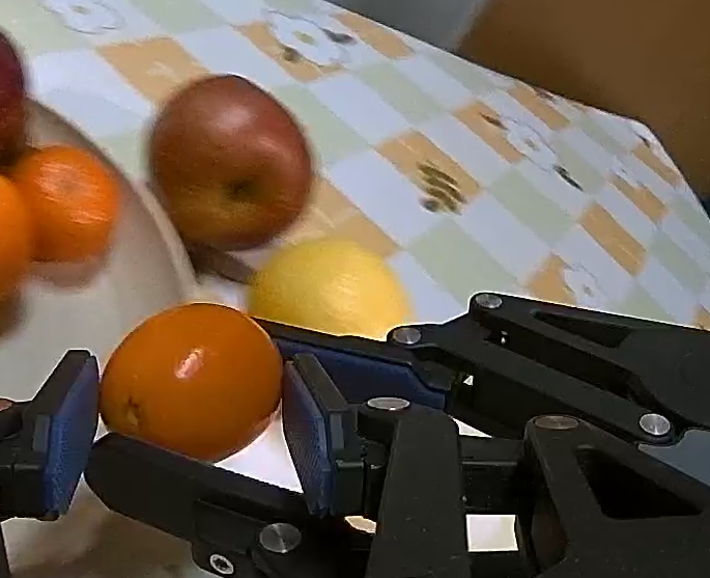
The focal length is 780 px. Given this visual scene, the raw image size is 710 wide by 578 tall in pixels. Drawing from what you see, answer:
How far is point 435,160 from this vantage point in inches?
17.57

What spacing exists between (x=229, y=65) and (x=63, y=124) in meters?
0.16

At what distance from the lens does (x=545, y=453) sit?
0.10 metres

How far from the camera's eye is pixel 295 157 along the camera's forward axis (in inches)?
10.62

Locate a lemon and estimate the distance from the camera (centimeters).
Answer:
[327,287], 24.2 centimeters

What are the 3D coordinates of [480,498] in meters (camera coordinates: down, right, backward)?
(0.029, 0.018, -0.105)

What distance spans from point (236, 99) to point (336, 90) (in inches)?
7.35

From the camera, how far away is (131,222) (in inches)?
9.87

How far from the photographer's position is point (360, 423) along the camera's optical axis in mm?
118

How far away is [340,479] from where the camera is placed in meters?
0.11

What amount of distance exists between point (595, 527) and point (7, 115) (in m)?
0.20

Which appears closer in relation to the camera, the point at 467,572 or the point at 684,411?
the point at 467,572

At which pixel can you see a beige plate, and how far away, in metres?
(97, 318), 0.237 metres

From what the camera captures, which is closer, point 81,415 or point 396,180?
point 81,415

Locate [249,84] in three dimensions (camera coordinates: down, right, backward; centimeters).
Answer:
(-7.3, -3.7, -26.9)

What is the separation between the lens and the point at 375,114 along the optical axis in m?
0.45

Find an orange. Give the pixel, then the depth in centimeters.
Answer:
(192, 378), 15.0 centimeters

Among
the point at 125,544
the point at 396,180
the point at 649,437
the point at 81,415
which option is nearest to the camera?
the point at 81,415

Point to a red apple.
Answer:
[231,158]

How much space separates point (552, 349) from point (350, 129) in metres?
0.25

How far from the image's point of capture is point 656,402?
0.17 meters
